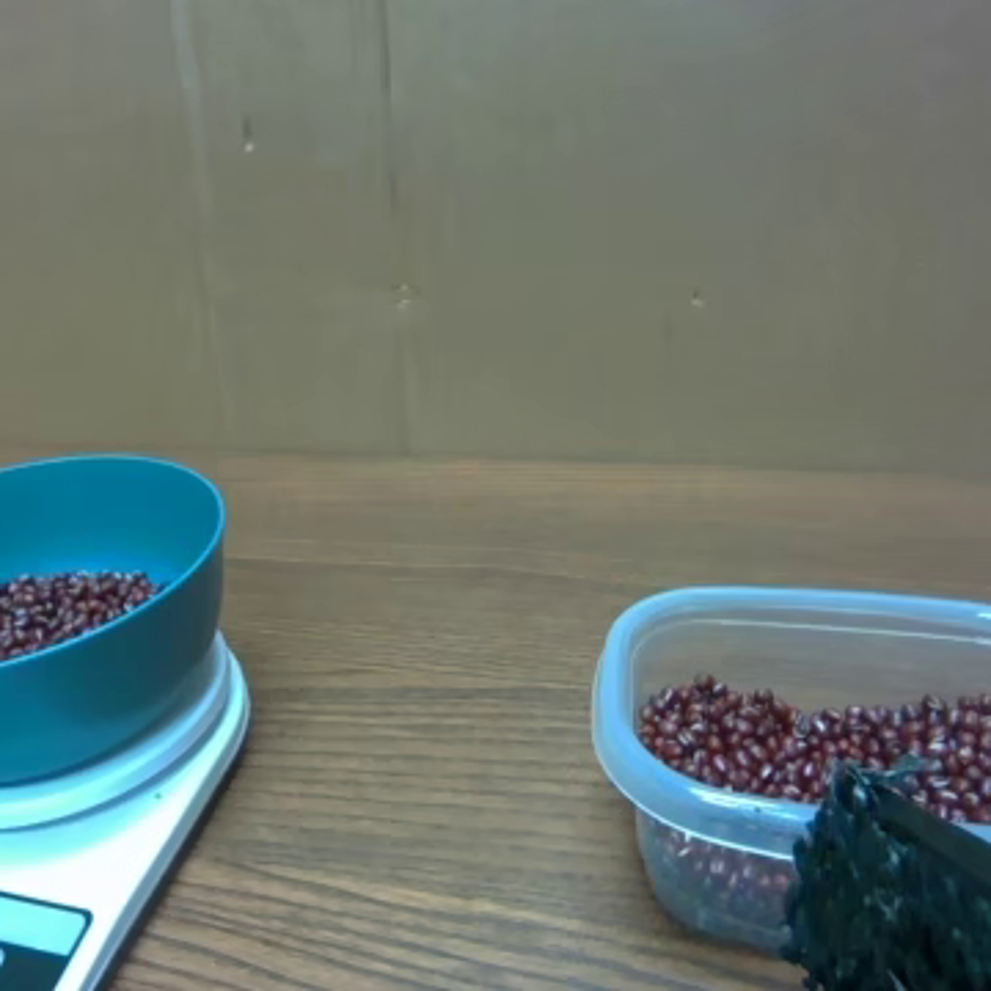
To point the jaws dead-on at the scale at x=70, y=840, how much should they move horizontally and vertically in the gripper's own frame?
left: 11.1 cm, down: 16.9 cm
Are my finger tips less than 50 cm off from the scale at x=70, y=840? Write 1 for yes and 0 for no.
1
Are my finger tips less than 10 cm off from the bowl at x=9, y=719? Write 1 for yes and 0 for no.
0
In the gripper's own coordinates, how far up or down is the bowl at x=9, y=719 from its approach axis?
down: 11.3 cm
